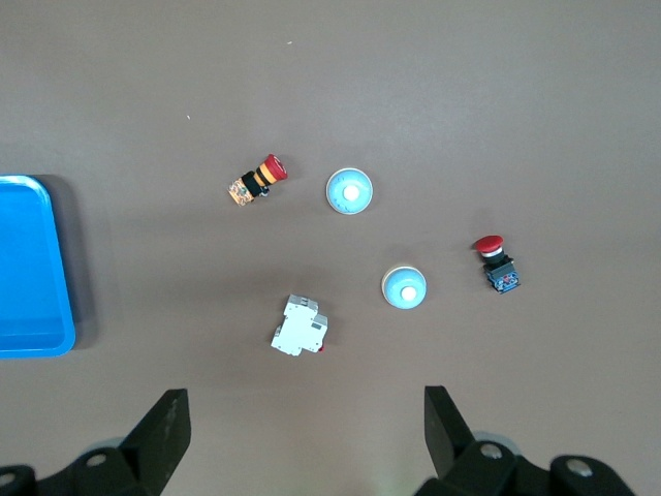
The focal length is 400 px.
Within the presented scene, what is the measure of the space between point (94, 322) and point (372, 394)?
0.441 meters

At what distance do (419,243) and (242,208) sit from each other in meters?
0.257

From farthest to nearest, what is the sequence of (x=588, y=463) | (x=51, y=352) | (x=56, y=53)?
(x=51, y=352) > (x=56, y=53) > (x=588, y=463)

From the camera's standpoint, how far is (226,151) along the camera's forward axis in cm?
54.7

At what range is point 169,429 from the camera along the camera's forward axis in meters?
0.131

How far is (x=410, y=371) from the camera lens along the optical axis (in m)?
0.618

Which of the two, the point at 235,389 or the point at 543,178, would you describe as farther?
the point at 235,389

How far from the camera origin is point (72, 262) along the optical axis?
1.911 ft

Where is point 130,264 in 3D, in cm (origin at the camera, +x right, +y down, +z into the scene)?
(-29.7, 2.1, 58.3)

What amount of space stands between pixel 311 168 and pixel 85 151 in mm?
314

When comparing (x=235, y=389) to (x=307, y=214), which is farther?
(x=235, y=389)

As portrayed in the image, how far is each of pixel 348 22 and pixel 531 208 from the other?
0.353 m

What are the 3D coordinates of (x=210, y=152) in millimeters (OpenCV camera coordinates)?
(-169, -133, 547)

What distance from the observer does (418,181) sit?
55.4 centimetres

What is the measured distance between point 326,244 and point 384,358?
0.199 meters

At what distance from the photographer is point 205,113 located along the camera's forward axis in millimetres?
536

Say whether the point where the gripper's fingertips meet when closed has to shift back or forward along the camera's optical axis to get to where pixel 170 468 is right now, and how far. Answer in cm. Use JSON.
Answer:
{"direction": "back", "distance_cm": 3.3}

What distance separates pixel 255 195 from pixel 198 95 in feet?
0.505

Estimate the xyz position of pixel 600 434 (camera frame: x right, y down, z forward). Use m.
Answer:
(0.433, 0.299, 0.640)

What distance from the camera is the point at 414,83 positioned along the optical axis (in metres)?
0.526

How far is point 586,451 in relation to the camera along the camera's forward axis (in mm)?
647

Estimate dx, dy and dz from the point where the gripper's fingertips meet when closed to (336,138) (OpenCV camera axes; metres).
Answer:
(0.015, -0.210, 0.379)

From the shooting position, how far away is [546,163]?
1.795ft

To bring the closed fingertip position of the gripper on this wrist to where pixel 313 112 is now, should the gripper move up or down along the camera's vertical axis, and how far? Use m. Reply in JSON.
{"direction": "up", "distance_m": 0.244}

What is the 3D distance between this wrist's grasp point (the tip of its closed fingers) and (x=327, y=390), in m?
0.490

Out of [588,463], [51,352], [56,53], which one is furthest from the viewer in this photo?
[51,352]

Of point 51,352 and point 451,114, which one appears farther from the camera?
point 51,352
